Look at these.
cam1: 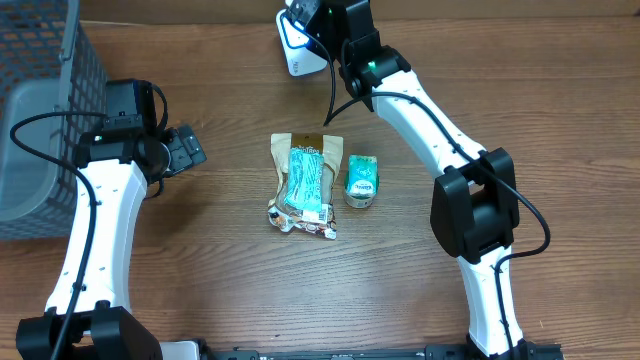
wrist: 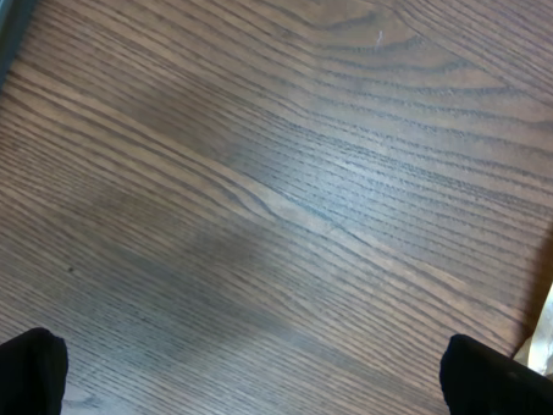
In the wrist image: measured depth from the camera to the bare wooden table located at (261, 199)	0.24 m
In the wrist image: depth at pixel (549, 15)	0.25 m
